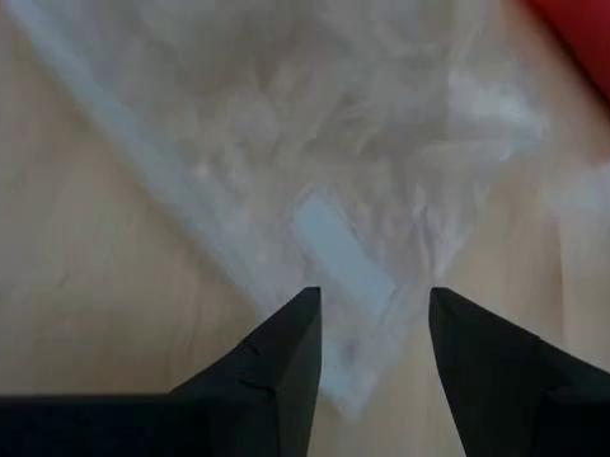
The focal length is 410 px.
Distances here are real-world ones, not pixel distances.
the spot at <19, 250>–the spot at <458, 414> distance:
11 cm
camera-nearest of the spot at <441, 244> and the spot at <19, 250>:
The spot at <19, 250>
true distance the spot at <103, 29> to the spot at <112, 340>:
9 cm
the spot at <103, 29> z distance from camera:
13 cm
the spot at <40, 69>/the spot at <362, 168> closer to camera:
The spot at <40, 69>
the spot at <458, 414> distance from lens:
8 cm
